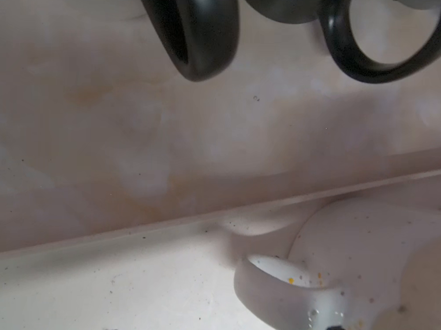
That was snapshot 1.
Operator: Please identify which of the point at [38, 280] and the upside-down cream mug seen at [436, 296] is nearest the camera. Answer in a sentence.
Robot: For the point at [38, 280] versus the upside-down cream mug seen at [436, 296], closer to the camera is the upside-down cream mug seen at [436, 296].
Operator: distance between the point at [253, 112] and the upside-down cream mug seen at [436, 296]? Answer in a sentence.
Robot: The vector from the point at [253, 112] to the upside-down cream mug seen at [436, 296] has a length of 10.8 centimetres.
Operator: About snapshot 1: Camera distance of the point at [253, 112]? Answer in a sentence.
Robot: The z-distance from the camera to the point at [253, 112] is 16.1 centimetres.
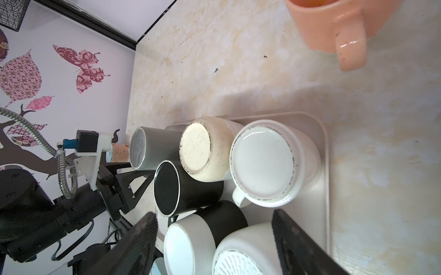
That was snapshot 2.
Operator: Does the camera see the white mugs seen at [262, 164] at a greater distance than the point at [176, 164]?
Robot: no
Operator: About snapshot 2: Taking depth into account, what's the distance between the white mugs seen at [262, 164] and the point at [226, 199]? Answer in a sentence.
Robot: The Euclidean distance from the white mugs seen at [262, 164] to the point at [226, 199] measures 14.9 centimetres.
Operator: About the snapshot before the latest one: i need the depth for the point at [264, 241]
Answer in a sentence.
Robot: Relative to the camera, the point at [264, 241] sits at a depth of 16.1 centimetres.
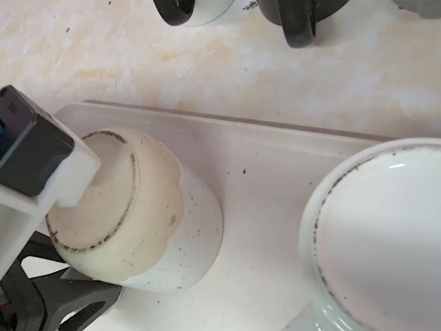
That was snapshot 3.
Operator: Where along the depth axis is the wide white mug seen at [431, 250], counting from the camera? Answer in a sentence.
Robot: Seen from the camera, the wide white mug seen at [431, 250] lies at a depth of 13.8 centimetres.
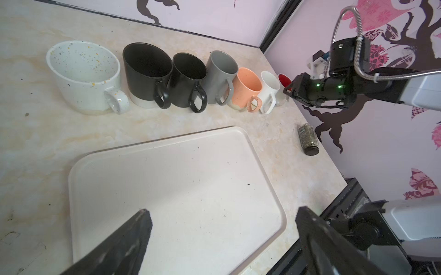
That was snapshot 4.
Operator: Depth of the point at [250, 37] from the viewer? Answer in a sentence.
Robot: From the lens, the point at [250, 37] is about 79.0 centimetres away.
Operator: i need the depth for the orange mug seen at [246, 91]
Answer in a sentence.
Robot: From the viewpoint of this photo, the orange mug seen at [246, 91] is 42.2 centimetres away.
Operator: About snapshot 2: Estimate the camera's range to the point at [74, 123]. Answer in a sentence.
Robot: The distance from the camera to the point at [74, 123] is 61.4 centimetres.
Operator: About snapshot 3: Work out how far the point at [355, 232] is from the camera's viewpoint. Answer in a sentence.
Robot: The camera depth at the point at [355, 232] is 14.8 centimetres.
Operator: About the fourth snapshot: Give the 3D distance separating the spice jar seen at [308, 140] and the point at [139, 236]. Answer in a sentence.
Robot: Measured point to point, the spice jar seen at [308, 140] and the point at [139, 236] are 58.1 centimetres apart.
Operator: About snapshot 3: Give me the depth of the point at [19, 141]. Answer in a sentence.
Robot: Measured from the camera, the point at [19, 141] is 13.1 centimetres away.
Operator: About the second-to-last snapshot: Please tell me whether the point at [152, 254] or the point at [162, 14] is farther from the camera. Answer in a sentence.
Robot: Of the point at [152, 254] and the point at [162, 14], the one farther from the camera is the point at [162, 14].
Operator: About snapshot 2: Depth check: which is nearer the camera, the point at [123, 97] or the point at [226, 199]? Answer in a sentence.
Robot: Between the point at [226, 199] and the point at [123, 97], the nearer to the camera turns out to be the point at [226, 199].
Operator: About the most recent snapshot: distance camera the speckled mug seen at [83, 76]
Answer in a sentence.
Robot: The speckled mug seen at [83, 76] is at a depth of 30.0 centimetres.
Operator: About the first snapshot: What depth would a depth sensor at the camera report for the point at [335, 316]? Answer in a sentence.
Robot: In camera coordinates, the point at [335, 316] has a depth of 11.0 centimetres.
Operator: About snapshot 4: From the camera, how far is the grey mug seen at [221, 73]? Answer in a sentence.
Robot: Measured from the camera, the grey mug seen at [221, 73] is 37.1 centimetres away.
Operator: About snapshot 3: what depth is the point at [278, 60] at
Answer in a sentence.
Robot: Looking through the camera, the point at [278, 60] is about 29.3 centimetres away.
